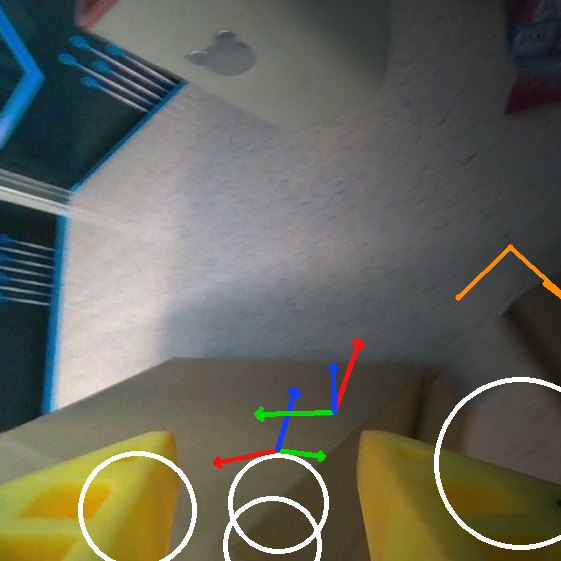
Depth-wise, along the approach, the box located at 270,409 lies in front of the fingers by 13.6 centimetres.
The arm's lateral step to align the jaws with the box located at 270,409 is 0.4 centimetres right.
